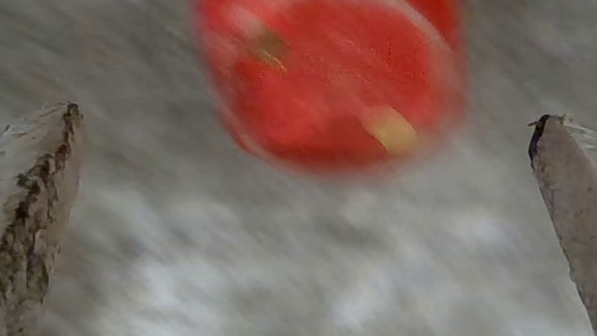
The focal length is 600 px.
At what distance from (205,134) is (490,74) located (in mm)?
84

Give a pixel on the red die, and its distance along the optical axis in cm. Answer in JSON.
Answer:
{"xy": [326, 21], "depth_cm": 10.8}

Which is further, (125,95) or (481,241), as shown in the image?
(481,241)

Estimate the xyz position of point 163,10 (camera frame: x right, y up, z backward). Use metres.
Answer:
(-0.037, 0.043, -0.162)

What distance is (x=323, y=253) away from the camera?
210 mm

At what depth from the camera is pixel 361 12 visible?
0.107m

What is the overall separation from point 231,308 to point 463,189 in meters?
0.099

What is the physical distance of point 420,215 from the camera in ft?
0.649

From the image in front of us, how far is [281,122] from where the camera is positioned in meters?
0.119

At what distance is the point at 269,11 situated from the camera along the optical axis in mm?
108

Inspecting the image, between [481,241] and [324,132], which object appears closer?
[324,132]

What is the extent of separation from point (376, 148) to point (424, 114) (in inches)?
0.46

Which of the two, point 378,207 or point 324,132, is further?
point 378,207

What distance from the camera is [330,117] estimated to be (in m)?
0.118

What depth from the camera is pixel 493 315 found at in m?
0.222

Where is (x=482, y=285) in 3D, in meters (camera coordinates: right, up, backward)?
(0.064, -0.041, -0.214)

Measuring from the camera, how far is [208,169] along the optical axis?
0.629 feet
